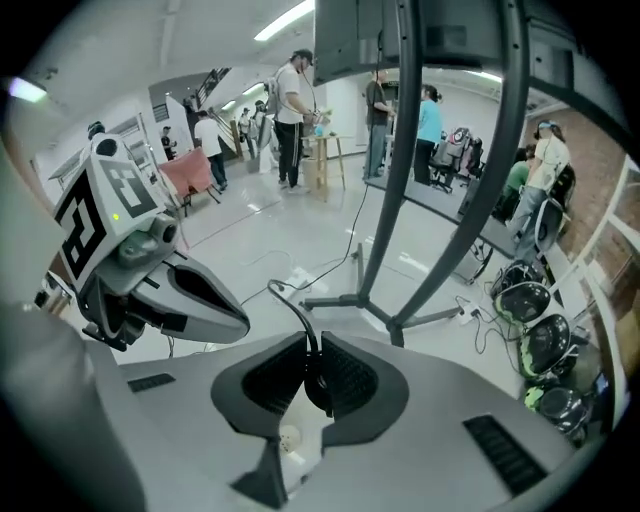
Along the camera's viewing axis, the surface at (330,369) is 9.1 cm out.
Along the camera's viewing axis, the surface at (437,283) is 37.8 cm out.
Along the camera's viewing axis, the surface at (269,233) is 166.2 cm out.
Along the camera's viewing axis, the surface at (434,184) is 244.9 cm out.
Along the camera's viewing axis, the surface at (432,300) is 92.9 cm out.
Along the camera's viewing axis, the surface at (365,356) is 7.2 cm out.
